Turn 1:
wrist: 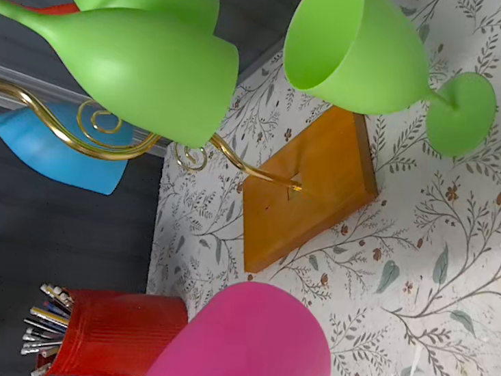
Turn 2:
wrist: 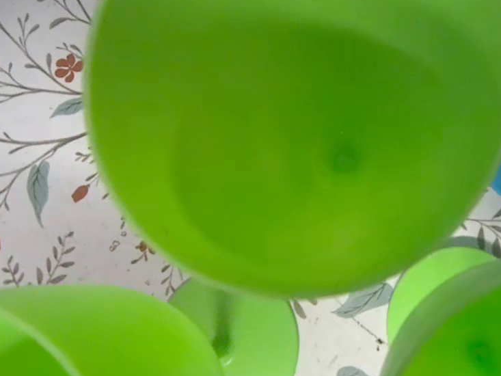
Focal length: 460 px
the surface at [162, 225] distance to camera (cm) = 9.7
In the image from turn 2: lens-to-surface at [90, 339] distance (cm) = 10.3
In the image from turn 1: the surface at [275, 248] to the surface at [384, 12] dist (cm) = 32.2
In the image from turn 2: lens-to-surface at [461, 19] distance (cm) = 9.1
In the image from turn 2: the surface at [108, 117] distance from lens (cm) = 9.8
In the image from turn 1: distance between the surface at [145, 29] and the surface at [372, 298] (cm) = 28.5
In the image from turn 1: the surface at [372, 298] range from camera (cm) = 42.6
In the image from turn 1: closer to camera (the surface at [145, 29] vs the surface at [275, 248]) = surface at [145, 29]
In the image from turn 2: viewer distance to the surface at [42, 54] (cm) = 30.3
